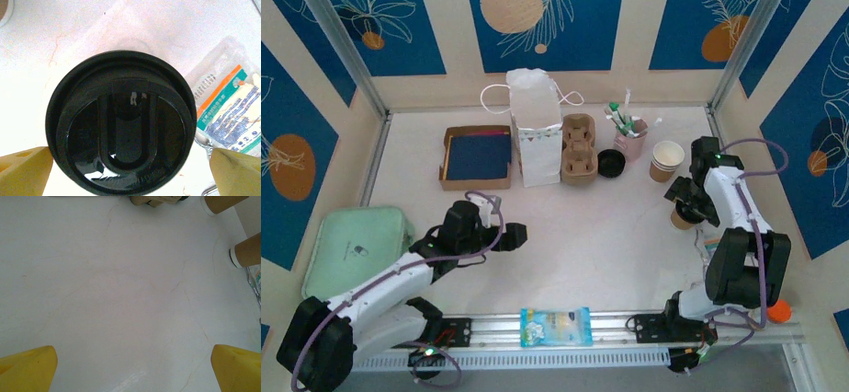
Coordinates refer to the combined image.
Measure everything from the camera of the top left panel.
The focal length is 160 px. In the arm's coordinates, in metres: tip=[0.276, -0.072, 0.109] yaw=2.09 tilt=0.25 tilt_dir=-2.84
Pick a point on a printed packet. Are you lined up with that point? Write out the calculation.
Printed packet: pixel (230, 110)
Spot straight below the gripper: (131, 155)
Gap right in the image ≈ 0.123 m
Gap up in the image ≈ -0.001 m
Image right, in the arm's axes = (cos(yaw), sin(yaw)) = (cos(2.09), sin(2.09)) = (-0.496, 0.868)
Image up, in the arm's axes = (-sin(yaw), cos(yaw)) = (-0.868, -0.496)
Move = gap right × image right + gap up × image up = 0.123 × (-0.496, 0.868) + (-0.001) × (-0.868, -0.496) = (-0.060, 0.107) m
Goal = tip + move = (0.276, -0.072) + (-0.060, 0.107) = (0.216, 0.035) m
Length of the move = √((-0.060)² + 0.107²) = 0.123 m
Lined up (within 0.02 m)? 0.123 ≥ 0.02, so no
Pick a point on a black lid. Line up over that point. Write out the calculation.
Black lid: pixel (122, 122)
Spot straight below the gripper: (131, 155)
Gap right in the image ≈ -0.006 m
Gap up in the image ≈ 0.020 m
Image right, in the arm's axes = (cos(yaw), sin(yaw)) = (cos(2.09), sin(2.09)) = (-0.496, 0.868)
Image up, in the arm's axes = (-sin(yaw), cos(yaw)) = (-0.868, -0.496)
Move = gap right × image right + gap up × image up = -0.006 × (-0.496, 0.868) + 0.020 × (-0.868, -0.496) = (-0.014, -0.015) m
Goal = tip + move = (0.276, -0.072) + (-0.014, -0.015) = (0.262, -0.087) m
Length of the move = √((-0.014)² + (-0.015)²) = 0.021 m
Lined up already (within 0.02 m)? 0.021 ≥ 0.02, so no
